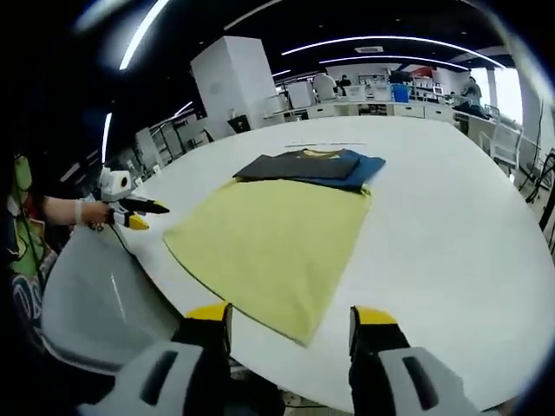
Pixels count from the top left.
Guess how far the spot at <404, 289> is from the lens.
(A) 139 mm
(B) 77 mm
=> (A)
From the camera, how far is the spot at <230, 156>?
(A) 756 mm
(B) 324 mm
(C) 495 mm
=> (A)
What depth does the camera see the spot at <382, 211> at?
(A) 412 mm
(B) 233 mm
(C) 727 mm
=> (B)
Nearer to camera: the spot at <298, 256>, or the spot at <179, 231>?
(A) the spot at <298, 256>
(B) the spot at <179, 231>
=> (A)
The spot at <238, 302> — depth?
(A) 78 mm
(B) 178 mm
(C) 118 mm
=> (B)
